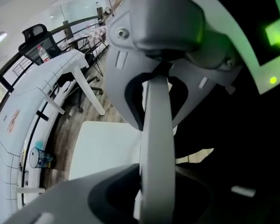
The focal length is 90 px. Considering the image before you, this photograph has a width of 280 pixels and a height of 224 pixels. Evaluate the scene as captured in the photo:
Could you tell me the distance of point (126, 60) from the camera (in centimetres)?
6.8

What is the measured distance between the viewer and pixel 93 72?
5.181 ft

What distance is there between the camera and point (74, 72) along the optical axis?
546 millimetres

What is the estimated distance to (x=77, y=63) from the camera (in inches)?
20.24

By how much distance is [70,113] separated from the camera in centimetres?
110.6

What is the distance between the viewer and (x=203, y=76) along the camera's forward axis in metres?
0.070

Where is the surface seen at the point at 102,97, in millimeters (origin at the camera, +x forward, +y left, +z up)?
(1205, 530, 203)

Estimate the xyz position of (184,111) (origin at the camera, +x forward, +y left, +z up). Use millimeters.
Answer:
(103, -55, 1)

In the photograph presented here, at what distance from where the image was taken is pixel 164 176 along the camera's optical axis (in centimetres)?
4.0

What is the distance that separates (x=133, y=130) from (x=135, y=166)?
1.352 feet

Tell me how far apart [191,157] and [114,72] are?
3.223 feet

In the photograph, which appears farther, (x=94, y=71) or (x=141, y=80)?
(x=94, y=71)

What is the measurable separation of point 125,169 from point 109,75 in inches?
3.32

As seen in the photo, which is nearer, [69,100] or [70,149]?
[70,149]

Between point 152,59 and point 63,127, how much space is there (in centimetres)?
143.0

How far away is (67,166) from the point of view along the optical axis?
72.3 centimetres

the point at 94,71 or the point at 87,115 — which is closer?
the point at 87,115
